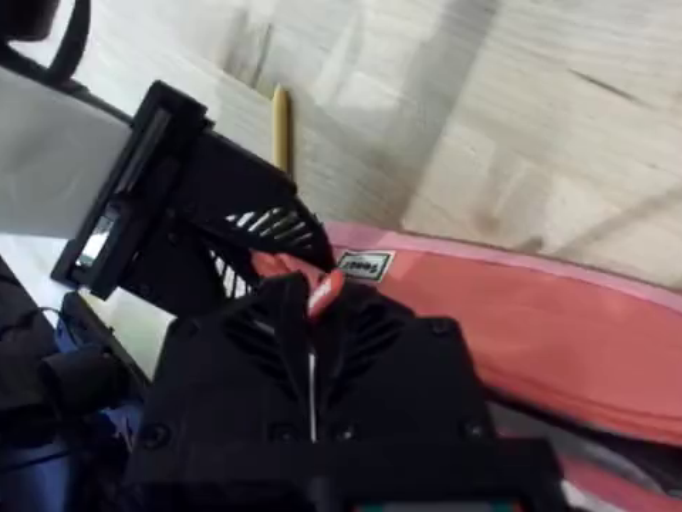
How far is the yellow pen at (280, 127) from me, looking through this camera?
Seen from the camera, the yellow pen at (280, 127) lies at a depth of 35.4 cm.
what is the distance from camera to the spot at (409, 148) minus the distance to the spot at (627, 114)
The spot at (409, 148) is farther from the camera than the spot at (627, 114) by 6.3 cm.
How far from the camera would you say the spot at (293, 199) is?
The depth of the spot at (293, 199) is 24.9 cm.
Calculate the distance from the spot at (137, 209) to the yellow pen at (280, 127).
The direct distance between the spot at (137, 209) and the yellow pen at (280, 127) works out to 15.4 cm.
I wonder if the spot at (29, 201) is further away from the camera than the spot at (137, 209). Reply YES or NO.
NO
